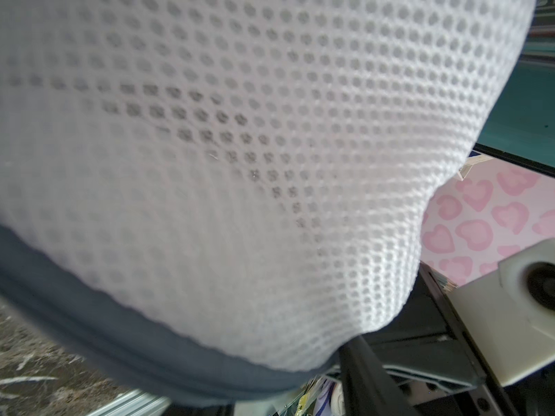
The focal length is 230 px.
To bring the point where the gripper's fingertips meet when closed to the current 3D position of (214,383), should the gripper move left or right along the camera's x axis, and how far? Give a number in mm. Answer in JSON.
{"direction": "left", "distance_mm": 22}

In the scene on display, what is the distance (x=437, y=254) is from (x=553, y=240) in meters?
0.593

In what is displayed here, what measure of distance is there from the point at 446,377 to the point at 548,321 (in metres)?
0.050

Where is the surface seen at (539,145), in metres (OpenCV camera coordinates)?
(0.220, -0.049, 0.182)

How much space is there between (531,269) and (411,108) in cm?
10.3

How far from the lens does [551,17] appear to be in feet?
0.451

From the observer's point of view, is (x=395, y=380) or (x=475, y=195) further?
(x=475, y=195)

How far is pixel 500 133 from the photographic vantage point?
0.658ft

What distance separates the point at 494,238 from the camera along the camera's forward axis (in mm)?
508

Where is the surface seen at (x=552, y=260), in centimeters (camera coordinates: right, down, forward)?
(11.8, 2.1, 9.3)

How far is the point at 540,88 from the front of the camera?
18.2cm

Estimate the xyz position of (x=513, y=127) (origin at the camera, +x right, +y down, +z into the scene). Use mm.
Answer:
(209, -66, 193)

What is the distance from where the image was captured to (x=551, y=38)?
0.142 meters

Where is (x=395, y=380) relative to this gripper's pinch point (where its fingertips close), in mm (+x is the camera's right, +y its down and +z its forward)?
(61, 40, 31)

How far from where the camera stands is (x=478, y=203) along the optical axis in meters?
0.526

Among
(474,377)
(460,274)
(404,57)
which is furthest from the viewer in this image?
(460,274)

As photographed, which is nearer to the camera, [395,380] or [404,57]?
[404,57]

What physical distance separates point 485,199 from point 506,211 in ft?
0.144

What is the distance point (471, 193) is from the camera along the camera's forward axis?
0.534 m

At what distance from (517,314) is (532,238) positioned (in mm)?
560

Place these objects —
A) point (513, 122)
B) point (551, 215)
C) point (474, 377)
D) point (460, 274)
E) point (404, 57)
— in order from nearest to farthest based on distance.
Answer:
point (404, 57), point (474, 377), point (513, 122), point (551, 215), point (460, 274)

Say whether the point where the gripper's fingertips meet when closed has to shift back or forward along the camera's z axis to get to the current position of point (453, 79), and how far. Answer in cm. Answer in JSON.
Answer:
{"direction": "back", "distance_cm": 4.0}

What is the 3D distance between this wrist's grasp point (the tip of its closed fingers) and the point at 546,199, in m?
0.655

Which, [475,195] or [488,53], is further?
[475,195]

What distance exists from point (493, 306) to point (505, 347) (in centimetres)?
1.8

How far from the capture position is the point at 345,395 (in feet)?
0.255

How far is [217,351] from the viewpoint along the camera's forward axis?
6.3cm
